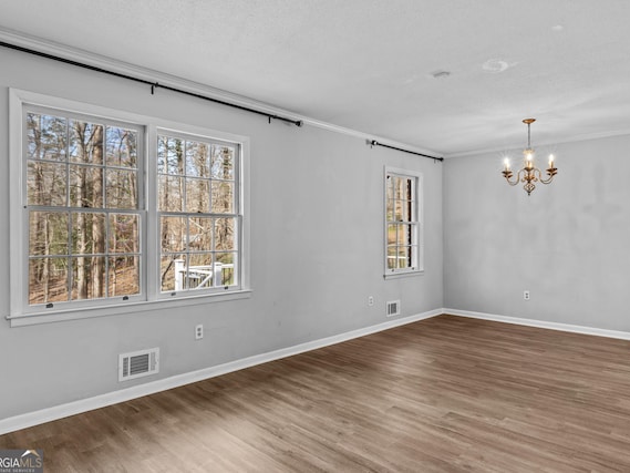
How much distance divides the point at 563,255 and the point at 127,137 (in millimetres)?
5920

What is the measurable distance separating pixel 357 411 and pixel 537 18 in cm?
307

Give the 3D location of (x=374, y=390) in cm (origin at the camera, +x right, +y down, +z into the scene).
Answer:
(54, 138, 374)

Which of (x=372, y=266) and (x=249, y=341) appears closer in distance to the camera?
(x=249, y=341)

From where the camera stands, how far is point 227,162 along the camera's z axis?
14.3 ft

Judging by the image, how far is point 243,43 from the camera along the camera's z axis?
3088 millimetres

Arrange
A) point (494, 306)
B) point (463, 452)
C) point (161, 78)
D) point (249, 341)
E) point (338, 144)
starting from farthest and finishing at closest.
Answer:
point (494, 306) > point (338, 144) > point (249, 341) > point (161, 78) > point (463, 452)

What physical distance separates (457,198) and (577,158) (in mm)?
1888

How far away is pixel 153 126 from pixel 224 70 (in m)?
0.81

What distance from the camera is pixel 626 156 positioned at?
5500mm

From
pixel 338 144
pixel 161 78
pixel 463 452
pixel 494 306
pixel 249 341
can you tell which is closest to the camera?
pixel 463 452

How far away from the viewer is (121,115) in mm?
3542

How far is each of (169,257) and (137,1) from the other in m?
2.13

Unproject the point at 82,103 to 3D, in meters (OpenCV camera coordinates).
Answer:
(-1.82, -1.04, 3.33)

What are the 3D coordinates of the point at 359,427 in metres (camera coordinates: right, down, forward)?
(0.32, 1.38, 3.02)

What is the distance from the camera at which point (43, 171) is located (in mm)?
3244

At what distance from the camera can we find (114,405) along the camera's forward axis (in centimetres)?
341

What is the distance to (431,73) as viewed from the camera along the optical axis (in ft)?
11.9

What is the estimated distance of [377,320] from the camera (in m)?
6.04

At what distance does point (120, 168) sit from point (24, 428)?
2.06 m

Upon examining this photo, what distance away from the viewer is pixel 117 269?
3.60 meters

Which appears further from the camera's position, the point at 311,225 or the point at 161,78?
the point at 311,225

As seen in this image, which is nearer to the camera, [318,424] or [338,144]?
[318,424]
